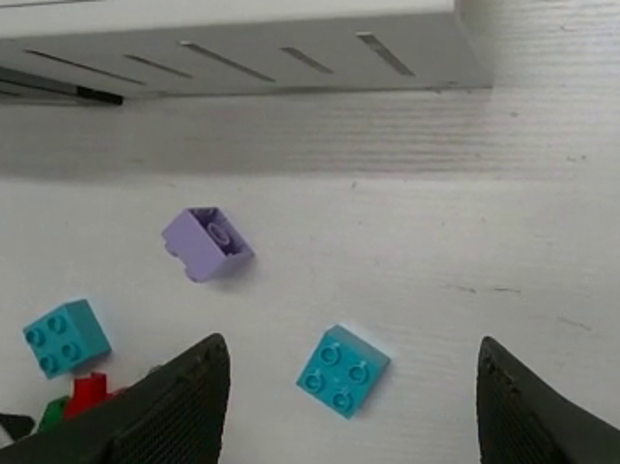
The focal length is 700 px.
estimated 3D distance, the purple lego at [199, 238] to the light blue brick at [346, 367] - 93mm
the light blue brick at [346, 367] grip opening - 32mm
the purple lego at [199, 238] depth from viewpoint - 328mm
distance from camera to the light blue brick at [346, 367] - 331mm
